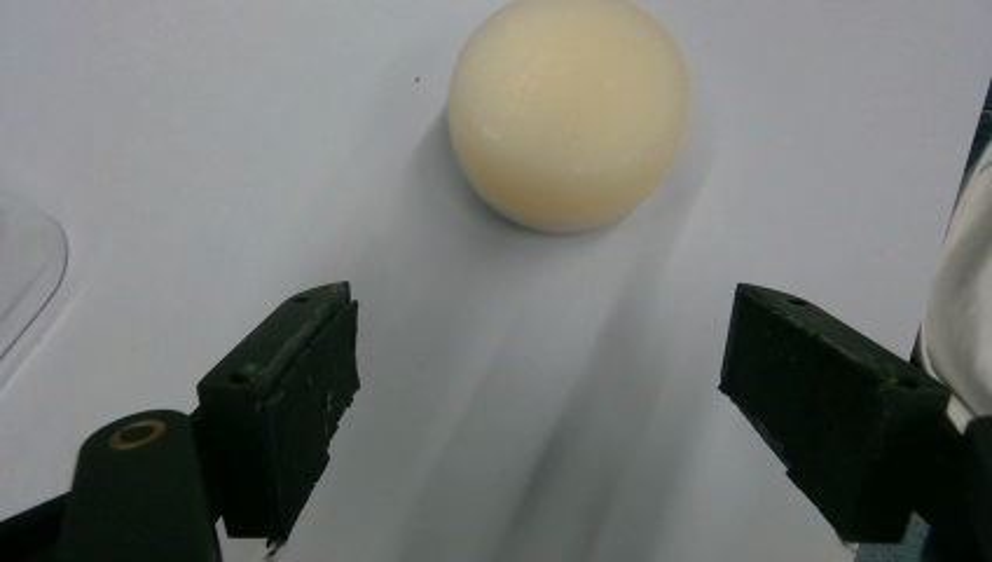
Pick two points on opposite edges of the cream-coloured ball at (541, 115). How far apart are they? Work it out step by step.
Actual size ≈ 6.3 cm
Edge pixels: (448, 115), (686, 115)
Size in pixels = 686 - 448 = 238 px
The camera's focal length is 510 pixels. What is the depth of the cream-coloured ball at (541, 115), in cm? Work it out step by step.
Depth = focal length · actual size / size in pixels = 510 · 6.3 / 238 = 13.5 cm
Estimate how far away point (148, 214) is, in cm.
17.1
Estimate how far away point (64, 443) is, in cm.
15.3
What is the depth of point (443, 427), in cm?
14.7
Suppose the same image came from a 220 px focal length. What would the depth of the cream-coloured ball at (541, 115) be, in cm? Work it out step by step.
Depth = focal length · actual size / size in pixels = 220 · 6.3 / 238 = 5.8 cm
